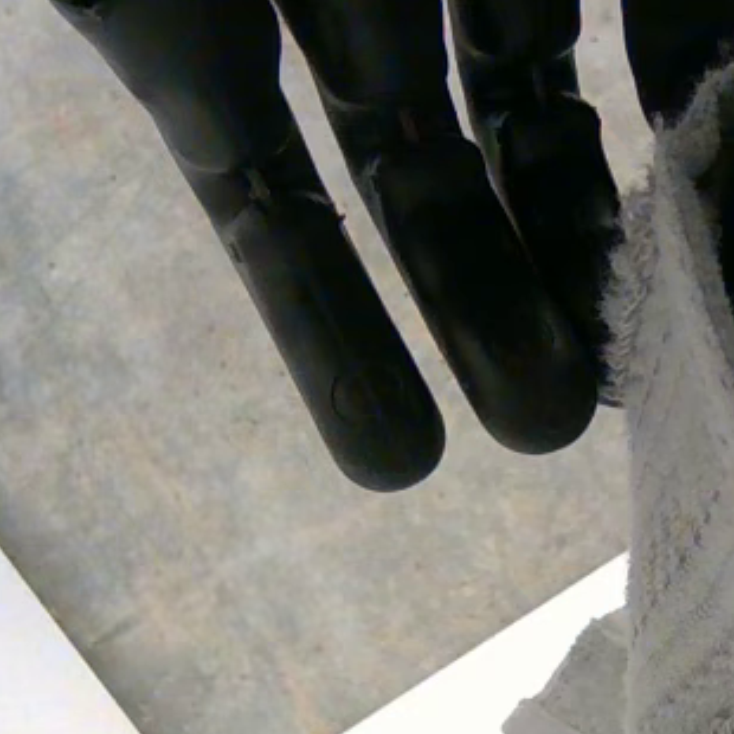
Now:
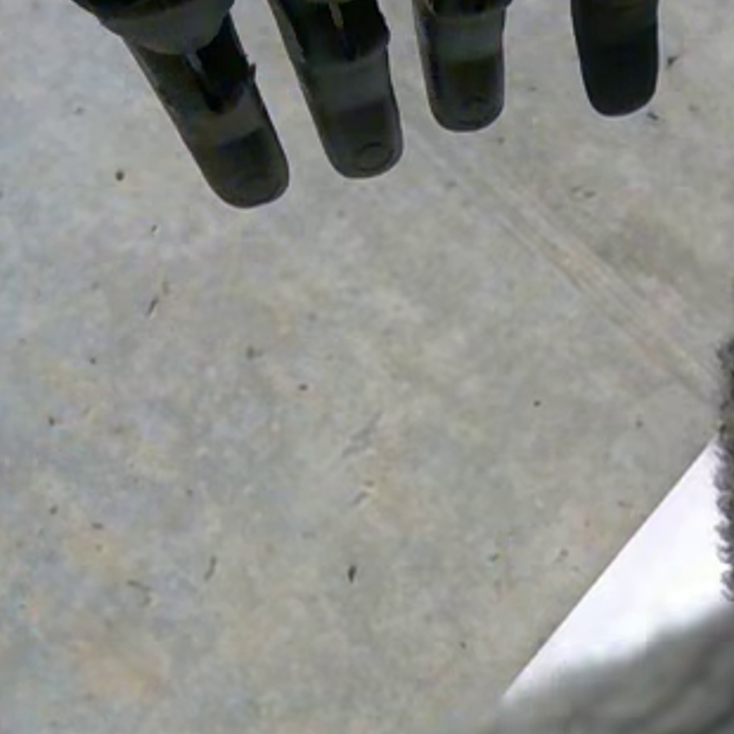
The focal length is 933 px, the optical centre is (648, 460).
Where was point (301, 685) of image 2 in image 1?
[535, 469]
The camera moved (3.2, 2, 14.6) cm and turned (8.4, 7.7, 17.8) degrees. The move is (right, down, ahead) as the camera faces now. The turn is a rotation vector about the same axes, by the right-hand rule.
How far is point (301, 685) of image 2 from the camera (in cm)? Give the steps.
Match in image 1: (535, 469)
Lens distortion: small
With the camera's turn undone = (535, 469) rotated by (-8.4, -7.7, -17.8) degrees = (434, 663)
Parallax in x = 434 - 301 = 133 px
Pixels from centre = 434 - 648 = -214 px
Depth = (focal length · move right - pixels from centre · move ahead) / parallax = (933 · 3.2 - (-214) · 14.6) / 133 = (2985.6 - (-3124.4)) / 133 = 6110 / 133 = 45.9 cm
